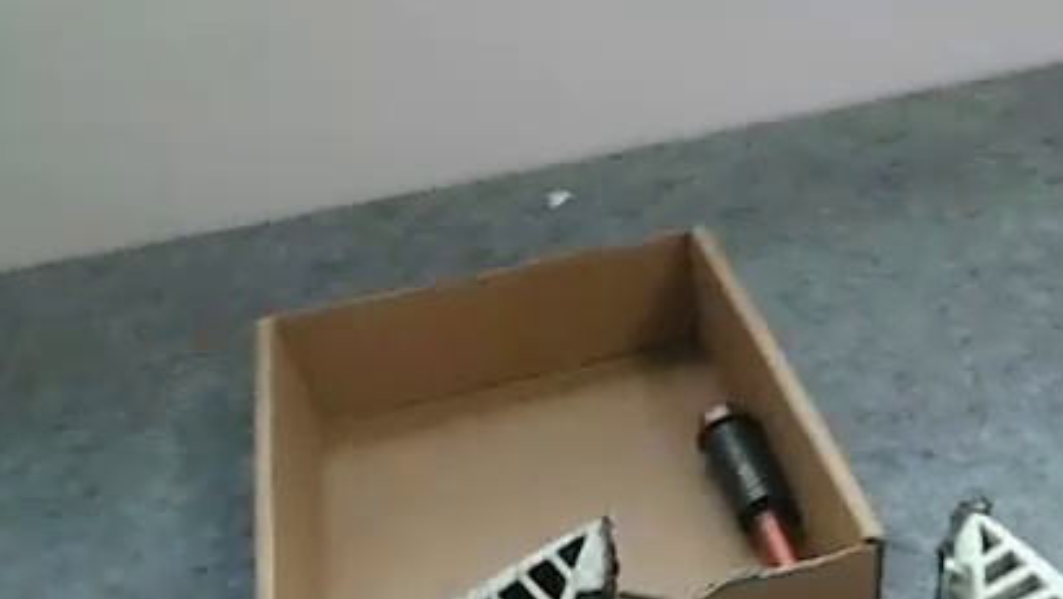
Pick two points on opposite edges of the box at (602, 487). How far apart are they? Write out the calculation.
True size: about 15.1 cm
Edge pixels: (257, 558), (831, 441)
Apparent size = sqrt((831 - 257)^2 + (558 - 441)^2) = 586 px
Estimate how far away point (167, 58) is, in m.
0.46
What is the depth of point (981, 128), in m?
0.53
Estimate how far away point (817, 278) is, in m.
0.45
